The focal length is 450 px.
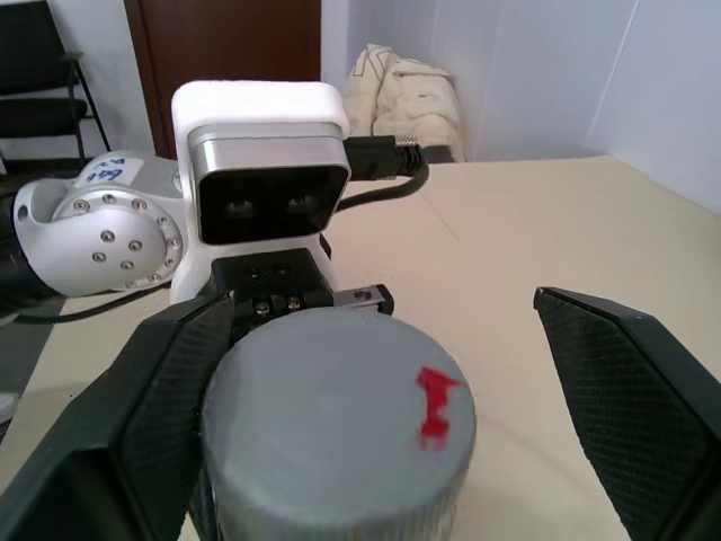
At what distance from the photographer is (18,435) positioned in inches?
11.45

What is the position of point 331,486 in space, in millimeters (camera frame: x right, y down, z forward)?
(-3, 31, 63)

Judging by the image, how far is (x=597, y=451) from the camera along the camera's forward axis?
7.7 cm

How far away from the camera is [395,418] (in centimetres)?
7.1

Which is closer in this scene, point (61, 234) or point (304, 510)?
point (304, 510)

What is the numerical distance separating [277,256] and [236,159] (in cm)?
5.4

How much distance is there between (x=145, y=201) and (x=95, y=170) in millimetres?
31

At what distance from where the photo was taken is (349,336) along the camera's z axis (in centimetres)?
8.5

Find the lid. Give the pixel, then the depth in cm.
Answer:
(339, 428), 7.0 cm

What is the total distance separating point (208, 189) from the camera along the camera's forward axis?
119mm

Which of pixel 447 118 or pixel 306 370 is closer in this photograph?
pixel 306 370

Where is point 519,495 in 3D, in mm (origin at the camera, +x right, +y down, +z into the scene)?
(102, 141, 275)

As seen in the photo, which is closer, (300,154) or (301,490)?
(301,490)

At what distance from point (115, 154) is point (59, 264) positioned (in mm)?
59

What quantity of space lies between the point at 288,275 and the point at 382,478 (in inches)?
4.01

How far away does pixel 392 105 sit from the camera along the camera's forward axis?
3.967 feet

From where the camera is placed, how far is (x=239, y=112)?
119 millimetres

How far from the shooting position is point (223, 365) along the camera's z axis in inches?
3.11
